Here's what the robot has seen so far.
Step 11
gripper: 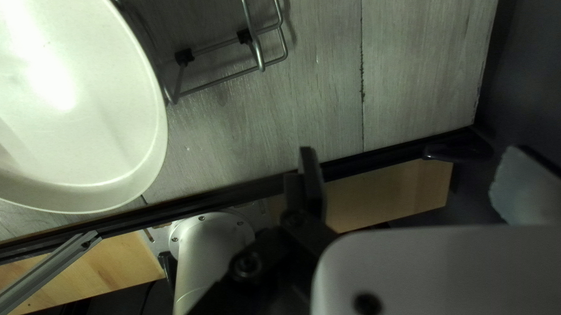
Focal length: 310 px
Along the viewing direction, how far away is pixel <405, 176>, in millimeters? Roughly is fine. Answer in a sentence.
It's 481 mm away.

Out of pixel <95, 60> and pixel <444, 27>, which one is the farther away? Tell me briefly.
Pixel <444, 27>, by depth.

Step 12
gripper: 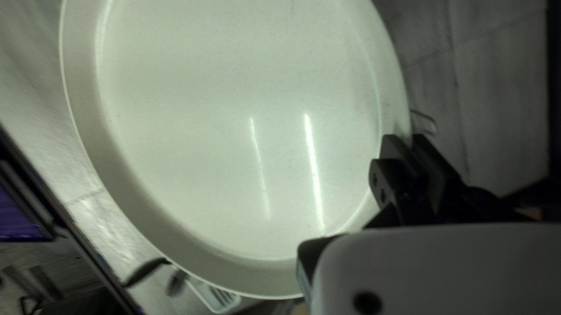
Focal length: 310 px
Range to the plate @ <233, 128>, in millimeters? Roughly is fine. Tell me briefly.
208 mm.

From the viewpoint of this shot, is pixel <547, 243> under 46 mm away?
No

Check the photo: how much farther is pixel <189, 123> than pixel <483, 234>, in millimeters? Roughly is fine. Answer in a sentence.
That's about 139 mm.

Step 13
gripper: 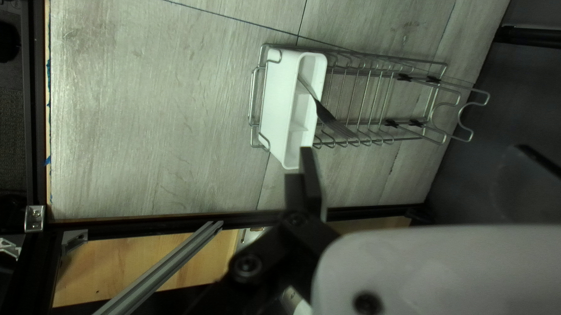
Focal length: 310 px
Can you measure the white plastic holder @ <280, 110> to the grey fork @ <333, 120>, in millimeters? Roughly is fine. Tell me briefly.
Best guess: 72 mm.

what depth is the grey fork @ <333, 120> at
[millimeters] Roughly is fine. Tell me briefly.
405 mm or so.

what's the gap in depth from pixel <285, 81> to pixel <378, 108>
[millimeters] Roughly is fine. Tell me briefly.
By about 197 mm.

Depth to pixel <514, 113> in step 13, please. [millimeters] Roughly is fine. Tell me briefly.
679 mm, roughly.

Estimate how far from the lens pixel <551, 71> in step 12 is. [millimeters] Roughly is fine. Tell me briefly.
Around 518 mm.

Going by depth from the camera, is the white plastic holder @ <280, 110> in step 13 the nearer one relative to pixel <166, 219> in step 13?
Yes

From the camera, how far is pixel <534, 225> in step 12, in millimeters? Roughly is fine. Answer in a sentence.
It's about 83 mm away.

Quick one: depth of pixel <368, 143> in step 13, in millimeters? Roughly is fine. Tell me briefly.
Somewhere near 631 mm.

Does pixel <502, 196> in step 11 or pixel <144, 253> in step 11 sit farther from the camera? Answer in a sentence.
Pixel <144, 253> in step 11 sits farther back.

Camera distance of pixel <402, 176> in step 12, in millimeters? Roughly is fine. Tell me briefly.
Approximately 133 mm.

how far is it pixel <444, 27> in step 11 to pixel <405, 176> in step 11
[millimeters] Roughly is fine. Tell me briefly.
Close to 215 mm.

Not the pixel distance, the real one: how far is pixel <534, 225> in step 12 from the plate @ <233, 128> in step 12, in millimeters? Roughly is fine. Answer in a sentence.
The distance is about 162 mm.

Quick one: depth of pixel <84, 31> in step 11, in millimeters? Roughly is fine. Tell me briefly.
213 mm or so.

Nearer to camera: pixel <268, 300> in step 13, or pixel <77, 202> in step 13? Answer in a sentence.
Pixel <268, 300> in step 13 is the nearer one.

